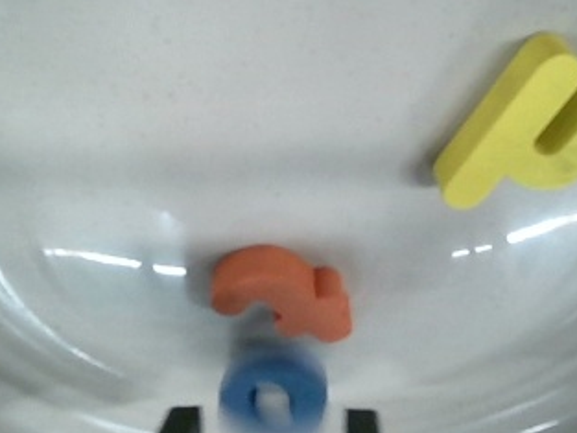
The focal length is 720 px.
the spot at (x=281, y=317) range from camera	15.4 cm
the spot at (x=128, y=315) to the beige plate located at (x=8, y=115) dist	5.6 cm
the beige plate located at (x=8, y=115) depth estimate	12.3 cm
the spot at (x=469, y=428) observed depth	18.8 cm
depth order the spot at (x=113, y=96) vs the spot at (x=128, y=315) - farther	the spot at (x=128, y=315)
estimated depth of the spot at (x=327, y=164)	13.3 cm
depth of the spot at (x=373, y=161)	13.2 cm
